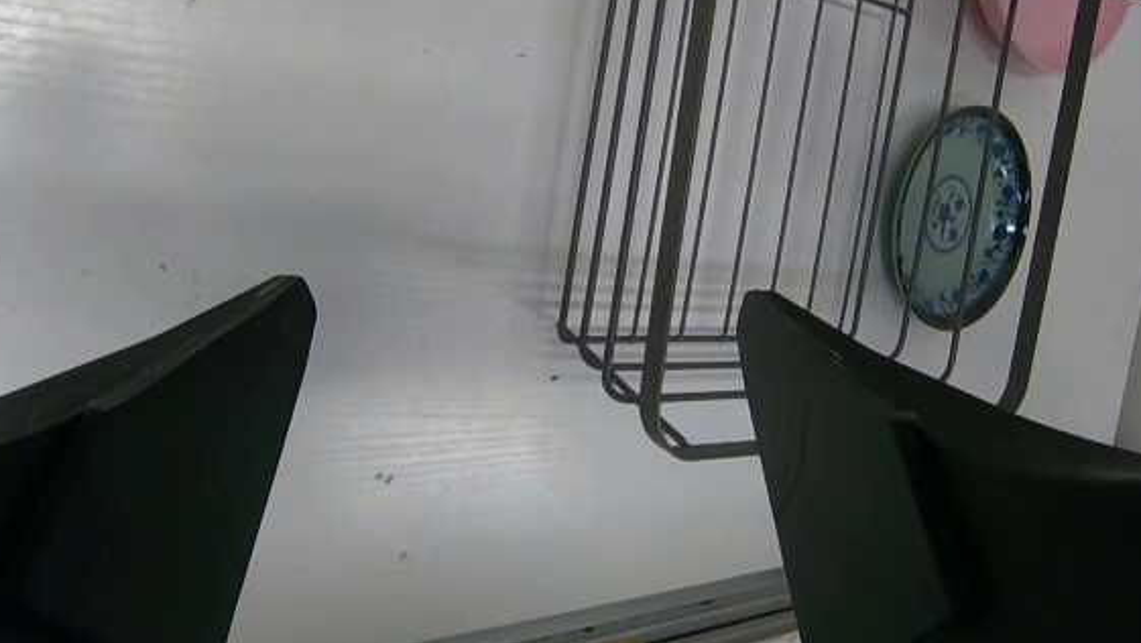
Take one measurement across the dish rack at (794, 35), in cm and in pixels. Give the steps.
Real span ≈ 24.0 cm
Opposite edges: (603, 49), (1076, 122)
Apparent span = √((1076 - 603)² + (122 - 49)²) = 479 px
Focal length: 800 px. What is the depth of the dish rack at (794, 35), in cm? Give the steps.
Depth = focal length × real span / apparent span = 800 × 24.0 / 479 = 40.1 cm
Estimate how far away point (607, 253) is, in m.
0.395
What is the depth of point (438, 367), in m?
0.356
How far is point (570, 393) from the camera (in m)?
0.396
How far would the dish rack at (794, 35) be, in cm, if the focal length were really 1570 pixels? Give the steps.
Depth = focal length × real span / apparent span = 1570 × 24.0 / 479 = 78.7 cm
